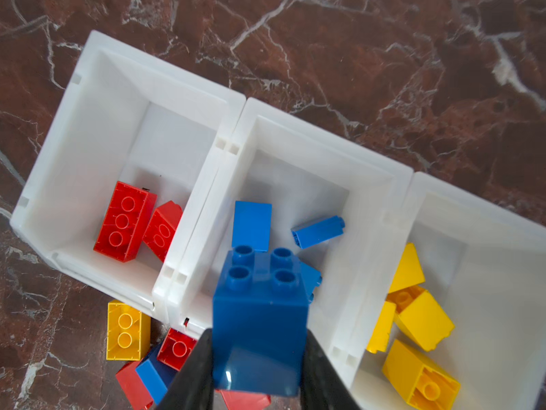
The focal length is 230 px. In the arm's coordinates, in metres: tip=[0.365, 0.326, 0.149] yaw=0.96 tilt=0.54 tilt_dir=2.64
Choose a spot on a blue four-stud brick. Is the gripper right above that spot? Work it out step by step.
Blue four-stud brick: pixel (258, 313)
Where the gripper would land: (251, 338)
Offset right in the image: about 0.004 m
Offset up in the image: about 0.017 m
Image right, in the arm's axes = (cos(yaw), sin(yaw)) = (cos(0.96), sin(0.96)) = (0.574, 0.819)
Image up, in the arm's axes = (-sin(yaw), cos(yaw)) = (-0.819, 0.574)
Move = offset right * image right + offset up * image up = 0.004 * (0.574, 0.819) + 0.017 * (-0.819, 0.574) = (-0.012, 0.013) m
Goal = tip + move = (0.365, 0.326) + (-0.012, 0.013) = (0.353, 0.339) m
Distance to move = sqrt((-0.012)^2 + 0.013^2) = 0.018 m
Lined up (within 0.02 m)? 0.018 < 0.02, so yes
